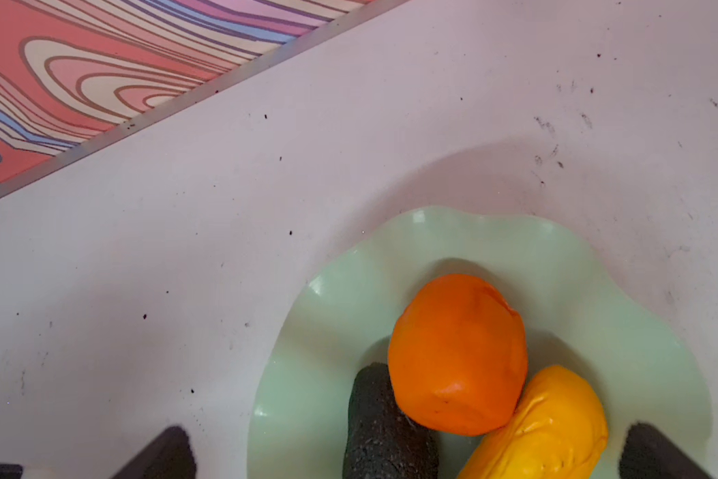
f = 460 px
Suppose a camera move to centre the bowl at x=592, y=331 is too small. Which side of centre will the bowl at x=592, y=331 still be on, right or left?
right
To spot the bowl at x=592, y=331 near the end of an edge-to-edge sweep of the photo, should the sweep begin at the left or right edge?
left
